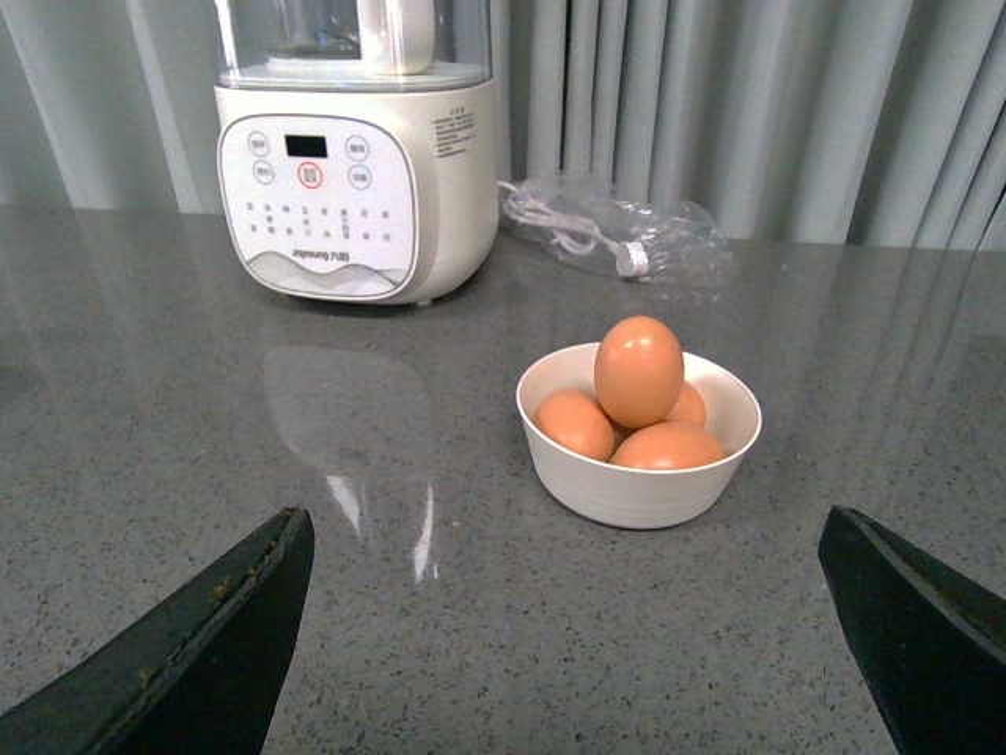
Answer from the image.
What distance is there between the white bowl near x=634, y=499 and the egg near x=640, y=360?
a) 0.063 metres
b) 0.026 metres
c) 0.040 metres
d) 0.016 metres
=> a) 0.063 metres
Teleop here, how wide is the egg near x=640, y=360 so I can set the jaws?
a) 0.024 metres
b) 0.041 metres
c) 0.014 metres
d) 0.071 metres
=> b) 0.041 metres
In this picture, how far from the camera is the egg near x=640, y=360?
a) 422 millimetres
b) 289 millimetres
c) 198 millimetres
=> b) 289 millimetres
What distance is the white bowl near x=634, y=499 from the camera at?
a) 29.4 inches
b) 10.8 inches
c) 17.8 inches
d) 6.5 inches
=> b) 10.8 inches
